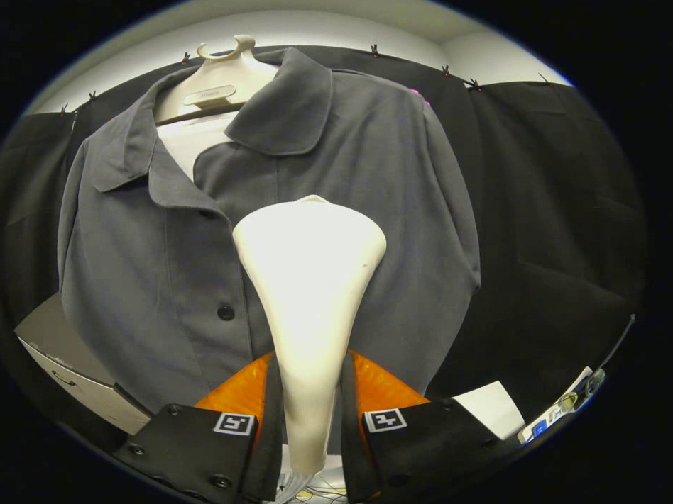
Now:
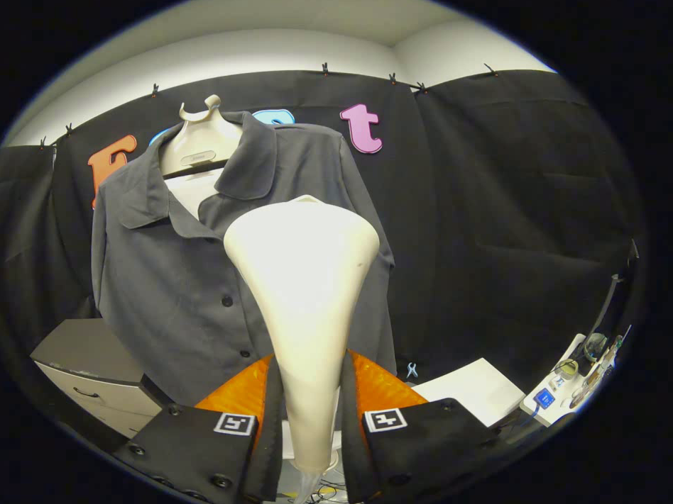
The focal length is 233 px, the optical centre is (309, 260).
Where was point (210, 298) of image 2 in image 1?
[200, 301]
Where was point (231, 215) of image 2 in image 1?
[246, 180]
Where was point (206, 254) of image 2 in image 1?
[200, 236]
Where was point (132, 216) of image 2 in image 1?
[106, 174]
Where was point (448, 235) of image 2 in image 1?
[490, 245]
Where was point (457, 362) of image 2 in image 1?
[474, 383]
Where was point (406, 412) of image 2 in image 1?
on the gripper
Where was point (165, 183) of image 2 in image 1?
[156, 129]
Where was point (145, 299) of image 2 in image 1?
[115, 292]
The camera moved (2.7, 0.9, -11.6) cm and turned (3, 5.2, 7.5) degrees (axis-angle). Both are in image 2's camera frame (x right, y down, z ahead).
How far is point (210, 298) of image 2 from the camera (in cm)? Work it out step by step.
In image 1: (200, 301)
Lens distortion: too large to triangulate
Depth: about 28.3 cm
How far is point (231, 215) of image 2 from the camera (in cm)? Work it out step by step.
In image 1: (246, 180)
Lens distortion: too large to triangulate
Depth: about 27.5 cm
